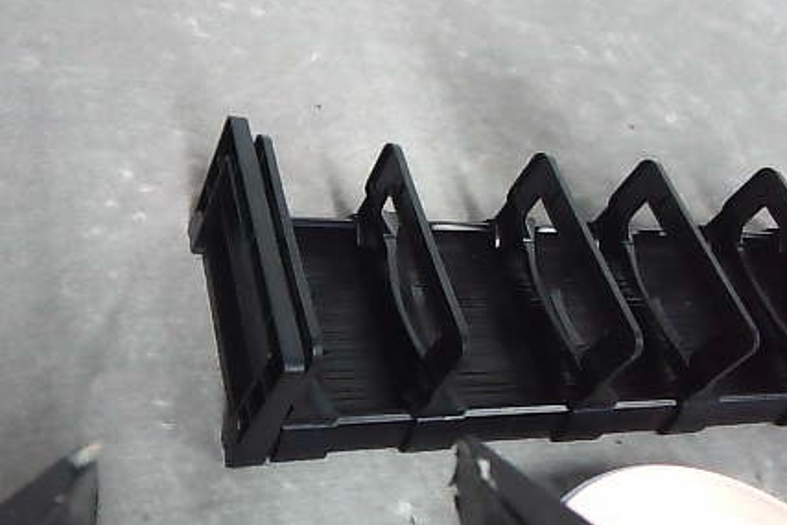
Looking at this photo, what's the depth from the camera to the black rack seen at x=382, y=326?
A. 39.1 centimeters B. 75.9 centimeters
A. 39.1 centimeters
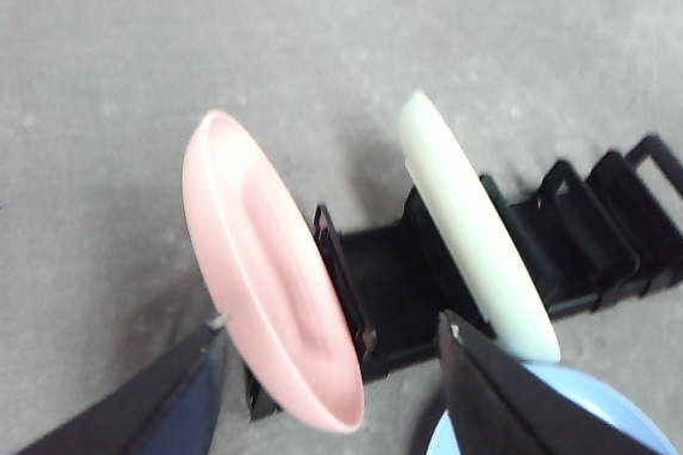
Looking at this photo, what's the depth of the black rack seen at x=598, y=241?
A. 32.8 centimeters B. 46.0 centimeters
B. 46.0 centimeters
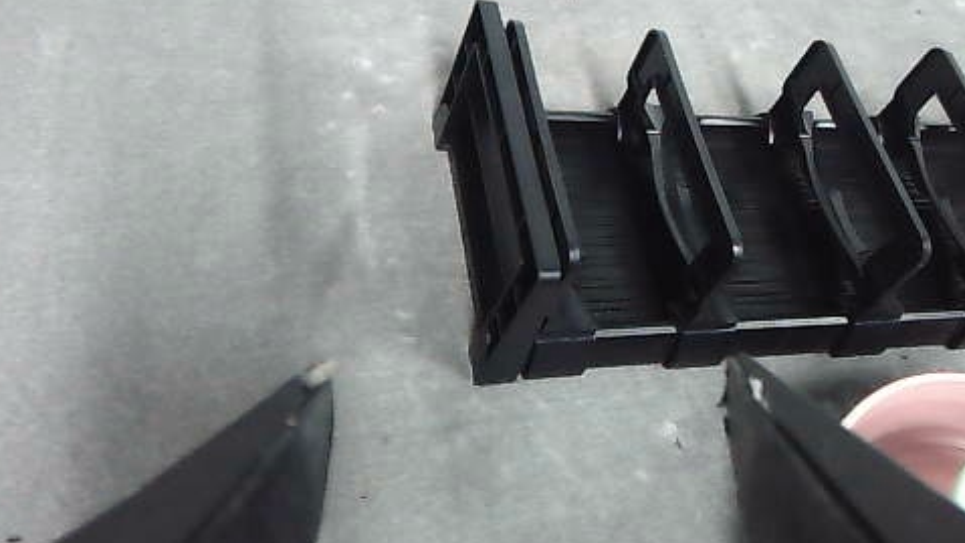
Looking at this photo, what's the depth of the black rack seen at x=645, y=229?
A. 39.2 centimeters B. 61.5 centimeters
A. 39.2 centimeters
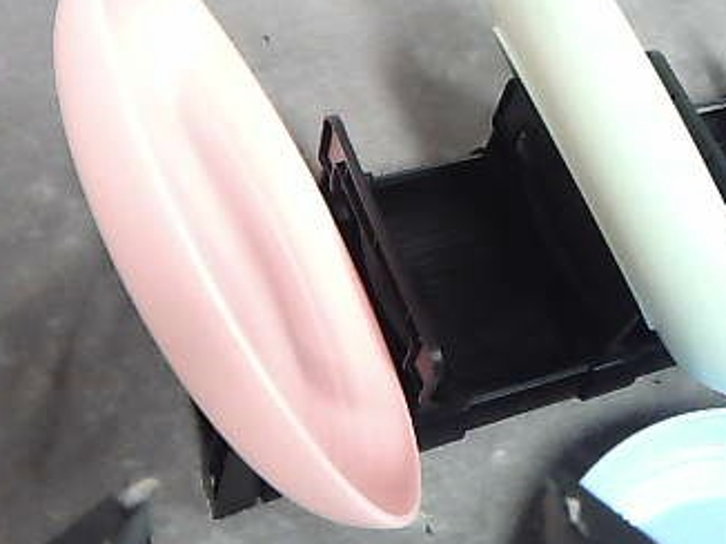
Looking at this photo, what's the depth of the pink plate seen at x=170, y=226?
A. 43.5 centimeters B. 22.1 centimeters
B. 22.1 centimeters
